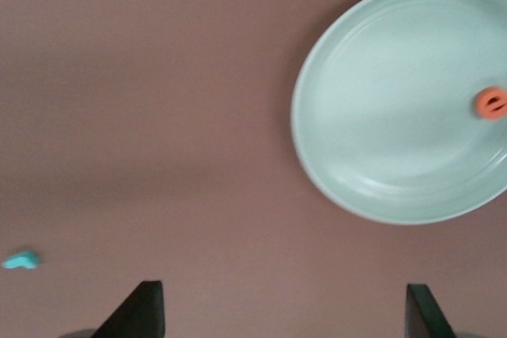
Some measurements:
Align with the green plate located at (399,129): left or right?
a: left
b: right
b
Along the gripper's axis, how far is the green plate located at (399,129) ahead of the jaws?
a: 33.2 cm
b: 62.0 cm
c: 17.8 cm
c
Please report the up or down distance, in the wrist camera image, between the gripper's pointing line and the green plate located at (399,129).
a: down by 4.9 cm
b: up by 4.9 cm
b
